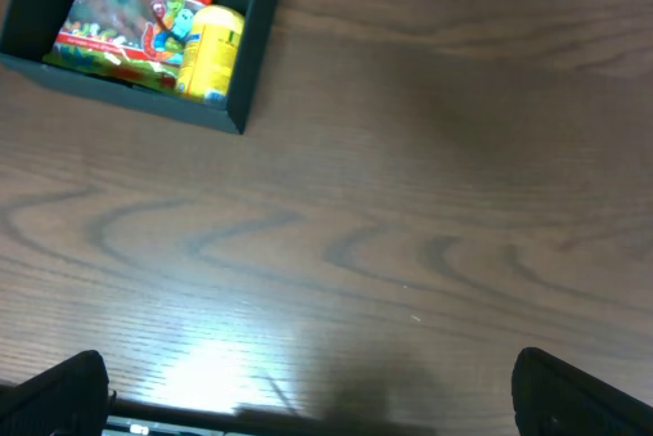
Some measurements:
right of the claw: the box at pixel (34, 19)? No.
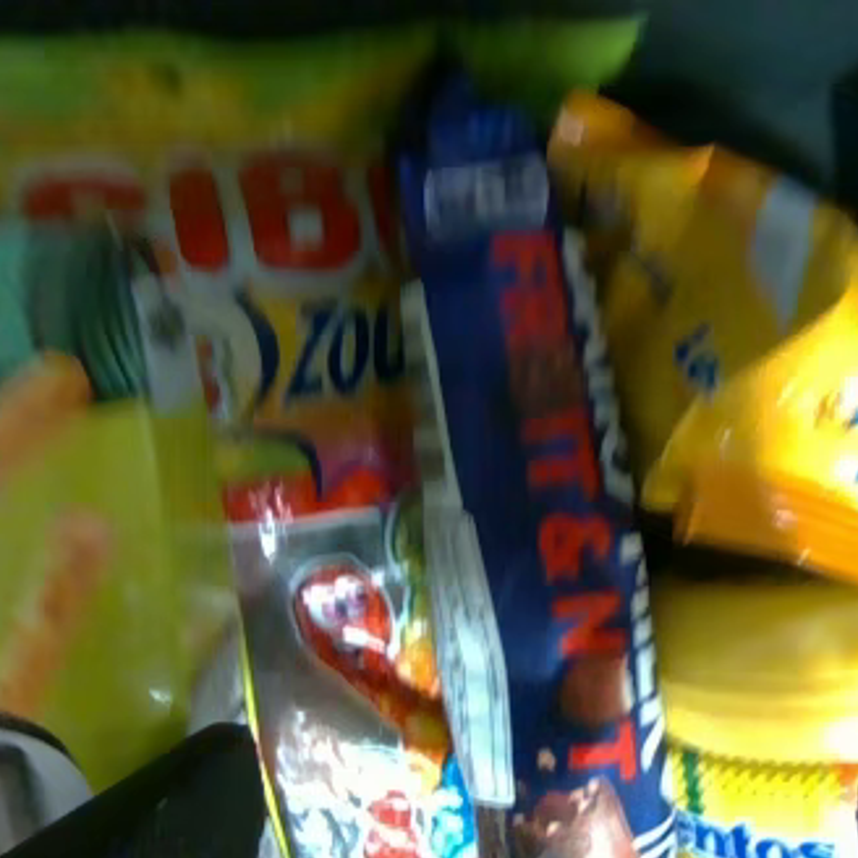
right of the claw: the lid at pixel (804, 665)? Yes.
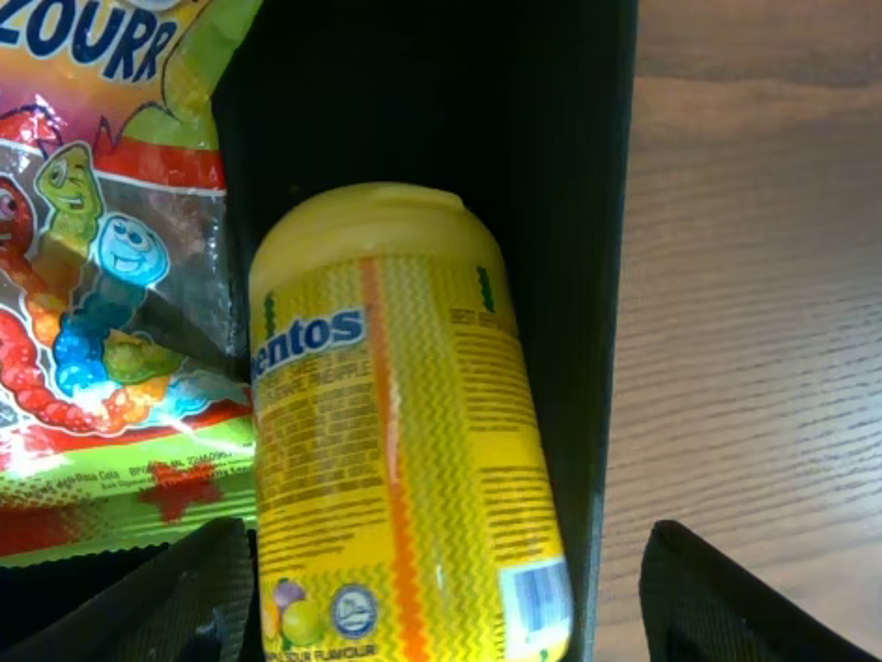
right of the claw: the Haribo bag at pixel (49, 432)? No.
